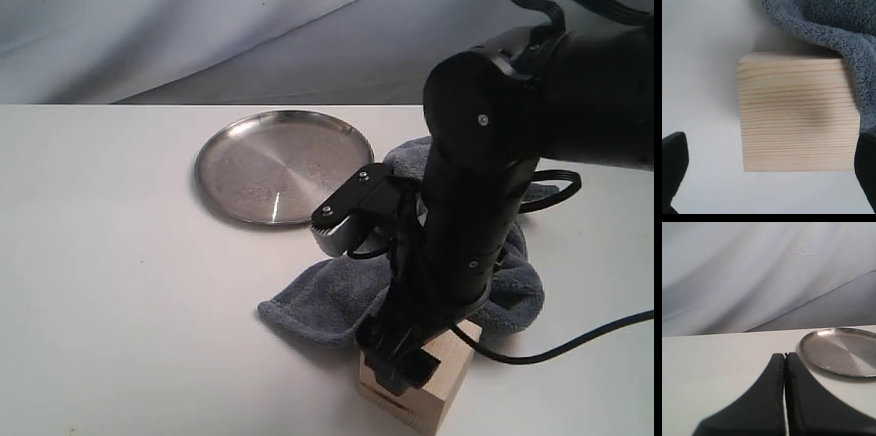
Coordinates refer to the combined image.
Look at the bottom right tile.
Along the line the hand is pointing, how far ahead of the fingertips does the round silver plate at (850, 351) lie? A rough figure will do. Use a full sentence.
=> The forward offset of the round silver plate at (850, 351) from the gripper's fingertips along the approach axis is 0.29 meters.
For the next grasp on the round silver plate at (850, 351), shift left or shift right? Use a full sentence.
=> Measured against the claw, the round silver plate at (850, 351) lies right.
